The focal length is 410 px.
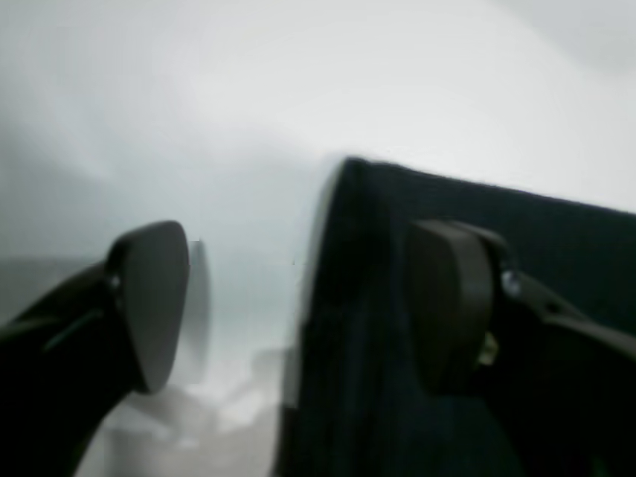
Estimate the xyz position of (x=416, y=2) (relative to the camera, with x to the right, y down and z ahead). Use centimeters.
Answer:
(3.8, -9.1, 16.1)

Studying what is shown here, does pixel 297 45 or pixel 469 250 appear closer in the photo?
pixel 469 250

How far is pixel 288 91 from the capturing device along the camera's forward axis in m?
0.157

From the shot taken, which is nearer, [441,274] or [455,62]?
[441,274]

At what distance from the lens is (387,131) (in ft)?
0.521

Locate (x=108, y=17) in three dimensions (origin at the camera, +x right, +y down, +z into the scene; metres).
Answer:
(-0.081, -0.085, 0.155)

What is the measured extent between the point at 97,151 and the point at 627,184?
20.7 cm

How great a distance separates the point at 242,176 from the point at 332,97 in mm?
46

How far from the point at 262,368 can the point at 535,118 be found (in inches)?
5.67

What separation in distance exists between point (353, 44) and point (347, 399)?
0.131 meters

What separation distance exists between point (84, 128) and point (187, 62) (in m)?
0.047

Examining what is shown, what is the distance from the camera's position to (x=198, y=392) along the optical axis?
6.09 inches

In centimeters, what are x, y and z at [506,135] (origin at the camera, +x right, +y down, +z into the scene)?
(7.3, -4.0, 16.1)

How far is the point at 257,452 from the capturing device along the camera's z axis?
155mm

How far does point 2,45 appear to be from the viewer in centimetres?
15.3

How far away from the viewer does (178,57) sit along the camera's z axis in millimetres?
156

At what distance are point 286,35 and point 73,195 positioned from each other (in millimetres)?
103

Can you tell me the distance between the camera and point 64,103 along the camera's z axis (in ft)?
0.502

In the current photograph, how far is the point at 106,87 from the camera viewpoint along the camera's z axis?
0.154m

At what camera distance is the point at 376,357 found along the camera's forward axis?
5.32 inches

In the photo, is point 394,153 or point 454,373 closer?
point 454,373
